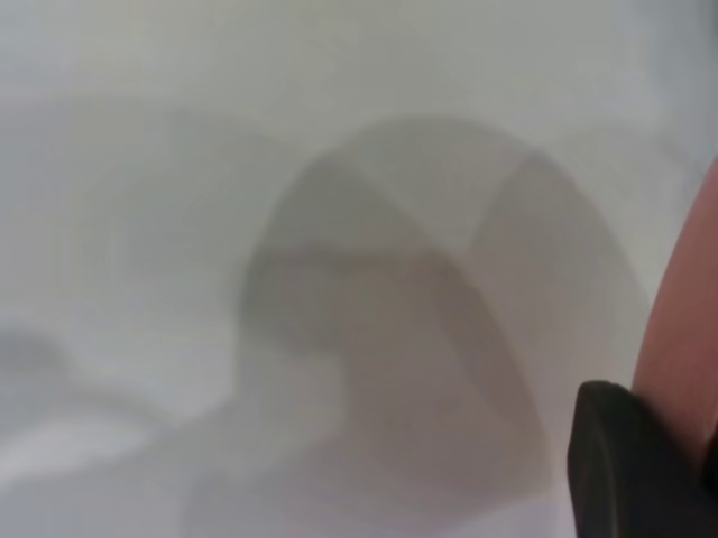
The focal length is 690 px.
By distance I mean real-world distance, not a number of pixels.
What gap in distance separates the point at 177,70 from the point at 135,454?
0.343 feet

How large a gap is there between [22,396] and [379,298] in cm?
10.5

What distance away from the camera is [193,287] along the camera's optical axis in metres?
0.184

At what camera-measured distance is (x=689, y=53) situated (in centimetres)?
36.4

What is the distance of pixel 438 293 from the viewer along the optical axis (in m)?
0.234

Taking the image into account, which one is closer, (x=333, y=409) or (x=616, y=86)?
(x=333, y=409)

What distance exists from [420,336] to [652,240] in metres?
0.149

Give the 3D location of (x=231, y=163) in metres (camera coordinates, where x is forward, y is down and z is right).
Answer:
(0.195, -0.032, -0.038)

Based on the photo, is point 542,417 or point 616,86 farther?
point 616,86

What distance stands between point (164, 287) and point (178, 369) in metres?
0.022

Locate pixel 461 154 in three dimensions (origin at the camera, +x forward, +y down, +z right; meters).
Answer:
(0.252, -0.045, 0.035)

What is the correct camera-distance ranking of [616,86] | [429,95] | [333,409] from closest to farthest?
1. [333,409]
2. [429,95]
3. [616,86]

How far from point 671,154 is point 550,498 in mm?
185

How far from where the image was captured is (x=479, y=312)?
0.244m

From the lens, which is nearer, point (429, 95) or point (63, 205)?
point (63, 205)

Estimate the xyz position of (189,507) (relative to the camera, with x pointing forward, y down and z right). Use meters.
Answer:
(0.176, 0.059, -0.045)

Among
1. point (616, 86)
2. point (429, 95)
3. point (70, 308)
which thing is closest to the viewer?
point (70, 308)

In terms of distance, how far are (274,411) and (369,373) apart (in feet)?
0.113

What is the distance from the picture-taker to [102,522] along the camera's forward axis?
0.538 feet

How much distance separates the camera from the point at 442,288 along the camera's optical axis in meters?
0.235

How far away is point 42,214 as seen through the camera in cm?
16.7

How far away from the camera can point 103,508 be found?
0.165 m

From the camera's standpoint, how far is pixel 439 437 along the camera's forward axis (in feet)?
0.738
